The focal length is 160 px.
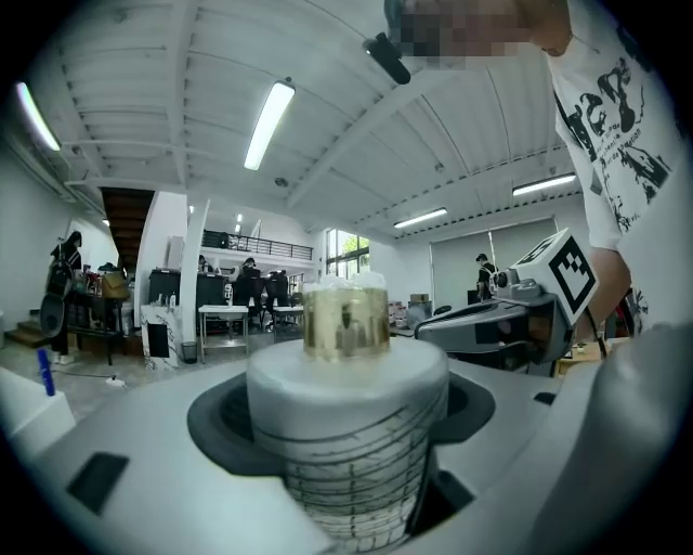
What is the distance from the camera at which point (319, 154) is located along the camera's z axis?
6.911 feet

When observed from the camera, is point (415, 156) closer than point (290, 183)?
Yes

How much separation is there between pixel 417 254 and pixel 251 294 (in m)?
5.05

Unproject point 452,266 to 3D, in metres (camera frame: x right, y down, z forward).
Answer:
(3.339, -0.309, 4.676)

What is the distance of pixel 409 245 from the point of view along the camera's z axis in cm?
556.0

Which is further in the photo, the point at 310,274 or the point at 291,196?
the point at 310,274

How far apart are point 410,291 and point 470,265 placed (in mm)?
2106

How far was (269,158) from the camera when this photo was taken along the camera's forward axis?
2.08 metres

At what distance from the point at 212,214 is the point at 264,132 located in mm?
8120

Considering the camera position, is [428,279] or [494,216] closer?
[494,216]

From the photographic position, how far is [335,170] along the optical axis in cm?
249.2

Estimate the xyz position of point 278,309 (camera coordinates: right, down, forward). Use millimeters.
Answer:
(-1248, 619, 2850)

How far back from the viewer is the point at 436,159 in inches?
82.02

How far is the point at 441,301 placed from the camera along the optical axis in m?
4.85

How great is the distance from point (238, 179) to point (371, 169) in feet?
7.87

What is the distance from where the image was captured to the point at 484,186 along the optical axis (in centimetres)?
252.5

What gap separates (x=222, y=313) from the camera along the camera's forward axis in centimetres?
217.5
